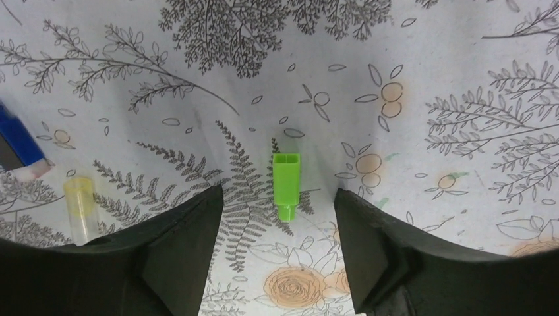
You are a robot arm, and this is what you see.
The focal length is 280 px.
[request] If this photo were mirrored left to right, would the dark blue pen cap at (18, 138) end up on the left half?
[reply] no
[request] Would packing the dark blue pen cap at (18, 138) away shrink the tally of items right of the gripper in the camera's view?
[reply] no
